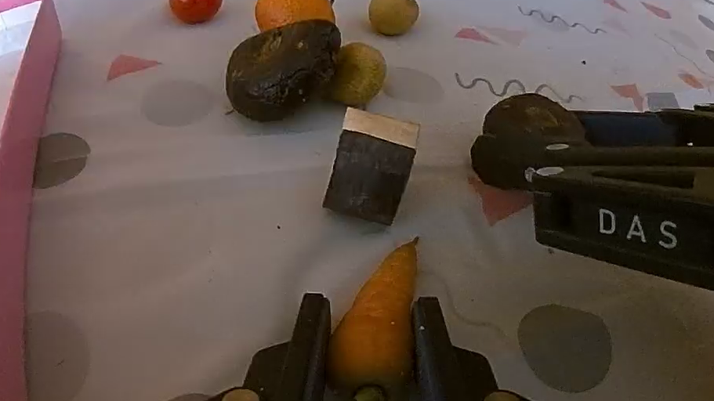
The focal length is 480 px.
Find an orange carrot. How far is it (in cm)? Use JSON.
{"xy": [377, 335], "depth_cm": 10.8}
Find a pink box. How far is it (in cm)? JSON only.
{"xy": [19, 187], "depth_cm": 12.2}
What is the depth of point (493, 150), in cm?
16.7
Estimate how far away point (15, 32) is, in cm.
18.8
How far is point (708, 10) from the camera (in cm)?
40.9
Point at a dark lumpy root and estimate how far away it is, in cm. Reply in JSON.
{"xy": [280, 68], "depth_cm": 16.8}
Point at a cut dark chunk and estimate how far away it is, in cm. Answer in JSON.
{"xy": [371, 167], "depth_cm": 13.6}
